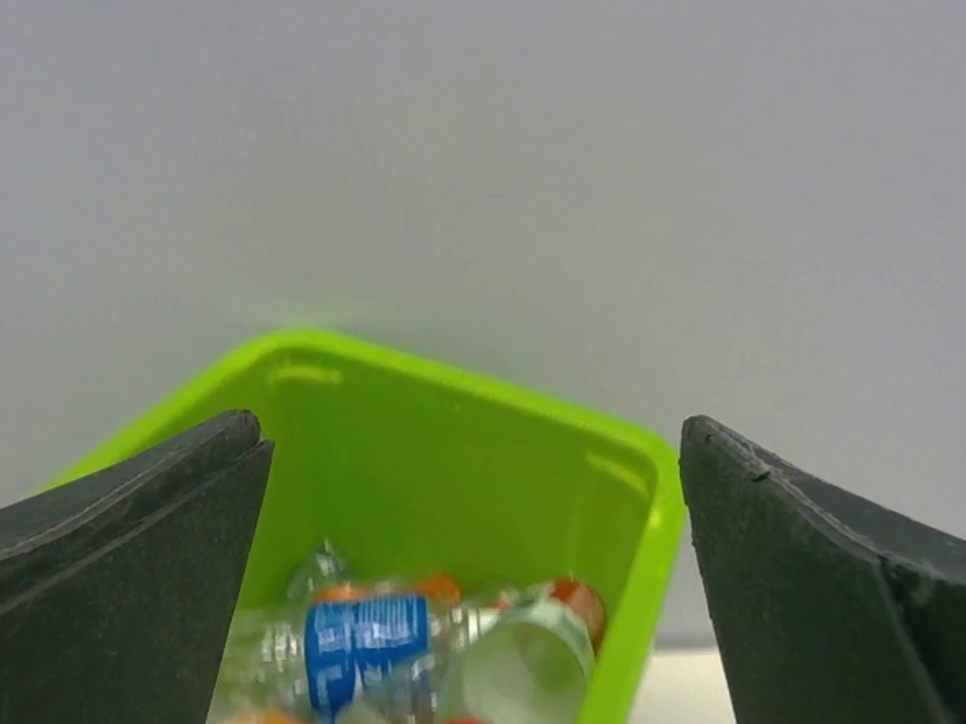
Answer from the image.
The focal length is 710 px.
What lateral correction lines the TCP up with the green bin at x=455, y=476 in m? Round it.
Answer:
Left by 0.02 meters
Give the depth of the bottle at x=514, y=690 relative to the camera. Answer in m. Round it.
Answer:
About 0.37 meters
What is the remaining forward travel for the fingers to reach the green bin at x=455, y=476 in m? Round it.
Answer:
About 0.15 meters
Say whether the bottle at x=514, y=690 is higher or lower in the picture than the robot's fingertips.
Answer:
Lower
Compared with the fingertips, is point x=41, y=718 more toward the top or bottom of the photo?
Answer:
Bottom
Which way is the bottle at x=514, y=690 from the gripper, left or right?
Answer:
Right
